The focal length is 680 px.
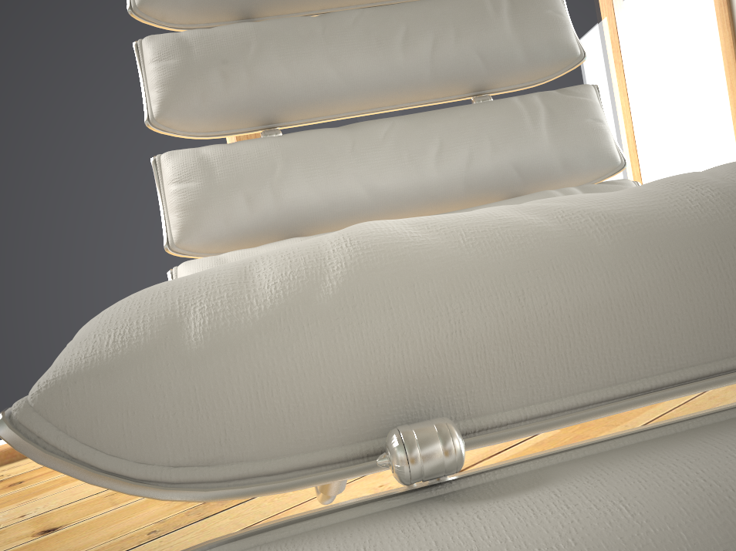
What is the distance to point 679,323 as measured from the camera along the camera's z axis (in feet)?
0.90

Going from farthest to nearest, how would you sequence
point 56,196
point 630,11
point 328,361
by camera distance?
point 630,11, point 56,196, point 328,361

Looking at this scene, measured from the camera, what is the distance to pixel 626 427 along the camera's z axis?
1.09 metres

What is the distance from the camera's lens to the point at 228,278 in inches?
10.8

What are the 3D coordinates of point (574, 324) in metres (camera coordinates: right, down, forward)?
(0.08, 0.02, 0.27)

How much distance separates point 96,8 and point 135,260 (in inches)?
26.0

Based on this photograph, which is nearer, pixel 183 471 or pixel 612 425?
pixel 183 471

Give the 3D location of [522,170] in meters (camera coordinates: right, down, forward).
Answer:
(0.18, -0.12, 0.81)

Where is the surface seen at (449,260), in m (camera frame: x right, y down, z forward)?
(0.03, -0.01, 0.27)

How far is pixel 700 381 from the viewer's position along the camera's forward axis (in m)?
0.27

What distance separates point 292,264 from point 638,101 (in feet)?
10.2

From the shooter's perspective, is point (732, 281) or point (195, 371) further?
point (732, 281)

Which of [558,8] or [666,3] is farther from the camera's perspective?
[666,3]

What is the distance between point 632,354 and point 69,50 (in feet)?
5.89

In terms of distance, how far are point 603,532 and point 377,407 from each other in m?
0.09

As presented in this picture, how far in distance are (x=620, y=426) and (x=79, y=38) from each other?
5.12ft

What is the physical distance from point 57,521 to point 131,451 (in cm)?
107

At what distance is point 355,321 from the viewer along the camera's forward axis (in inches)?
10.2

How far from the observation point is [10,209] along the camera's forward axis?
1641mm

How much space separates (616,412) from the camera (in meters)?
0.27

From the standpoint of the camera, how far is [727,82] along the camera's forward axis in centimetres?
349

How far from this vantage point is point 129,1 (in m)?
0.85

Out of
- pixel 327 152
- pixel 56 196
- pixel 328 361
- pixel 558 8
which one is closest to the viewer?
pixel 328 361
